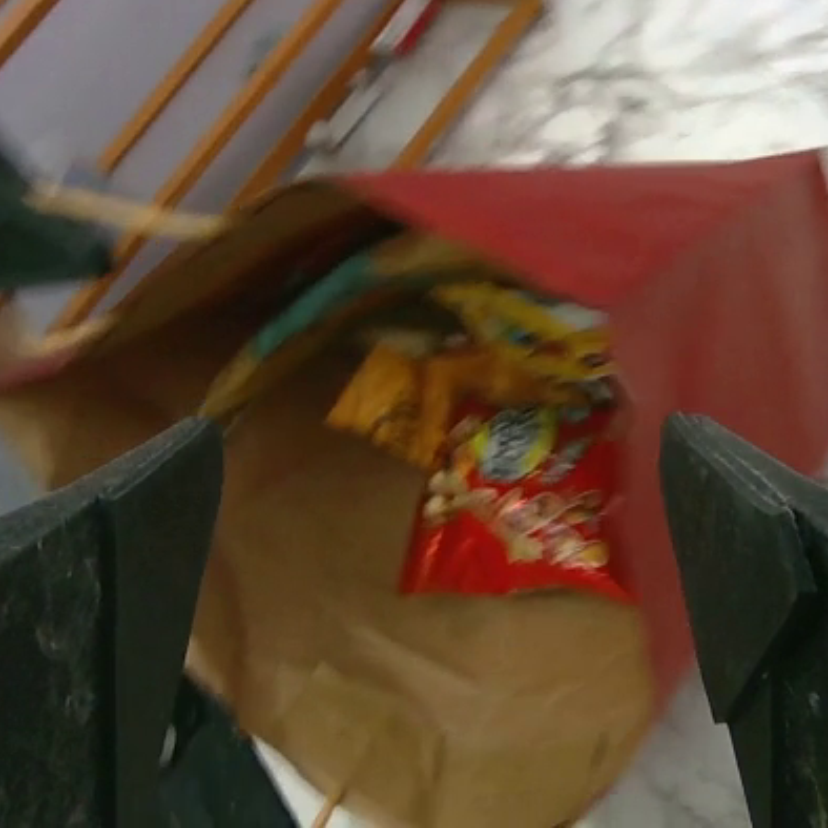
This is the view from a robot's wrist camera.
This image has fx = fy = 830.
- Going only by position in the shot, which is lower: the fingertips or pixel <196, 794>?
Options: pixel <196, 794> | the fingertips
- pixel <196, 794>
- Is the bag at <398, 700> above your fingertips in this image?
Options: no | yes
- no
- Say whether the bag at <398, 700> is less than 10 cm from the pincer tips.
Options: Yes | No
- No
